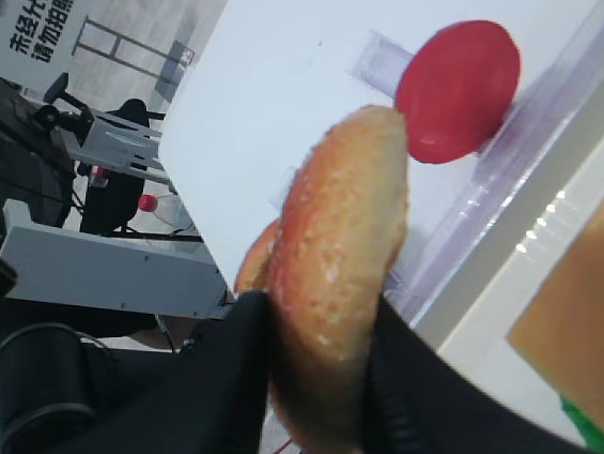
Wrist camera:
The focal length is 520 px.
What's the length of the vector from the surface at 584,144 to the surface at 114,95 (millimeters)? 3804 millimeters
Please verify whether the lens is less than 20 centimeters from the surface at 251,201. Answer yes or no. no
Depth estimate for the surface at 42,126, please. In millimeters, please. 1130 millimeters
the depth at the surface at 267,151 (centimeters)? 50.0 centimeters
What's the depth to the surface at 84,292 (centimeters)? 95.5 centimeters
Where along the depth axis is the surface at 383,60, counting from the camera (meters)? 0.402 meters
